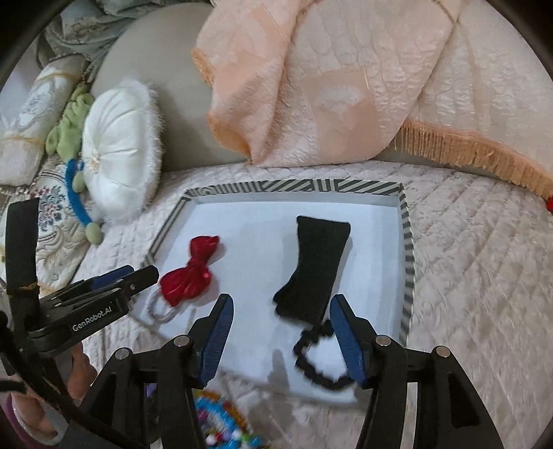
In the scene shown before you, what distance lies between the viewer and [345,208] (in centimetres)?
25.2

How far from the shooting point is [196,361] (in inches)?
2.61

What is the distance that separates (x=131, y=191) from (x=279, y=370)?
0.452 metres

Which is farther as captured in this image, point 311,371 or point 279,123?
point 279,123

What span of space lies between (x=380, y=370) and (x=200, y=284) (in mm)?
214

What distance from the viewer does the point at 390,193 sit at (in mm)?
219

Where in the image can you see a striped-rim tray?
(408,241)

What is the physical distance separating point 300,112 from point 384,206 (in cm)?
18.6

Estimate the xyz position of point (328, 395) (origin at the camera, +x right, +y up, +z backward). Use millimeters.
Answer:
(43, -129, -146)

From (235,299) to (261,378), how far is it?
9.1cm

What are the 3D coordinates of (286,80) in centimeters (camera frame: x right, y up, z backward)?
(1.3, 24.5, -24.7)

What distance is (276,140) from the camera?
1.072 ft

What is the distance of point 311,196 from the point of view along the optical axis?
0.266m

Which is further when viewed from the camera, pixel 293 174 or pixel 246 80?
pixel 293 174

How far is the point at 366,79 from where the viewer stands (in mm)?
187

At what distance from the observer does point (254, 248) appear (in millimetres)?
260

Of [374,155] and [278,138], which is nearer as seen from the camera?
[374,155]

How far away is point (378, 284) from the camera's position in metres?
0.189
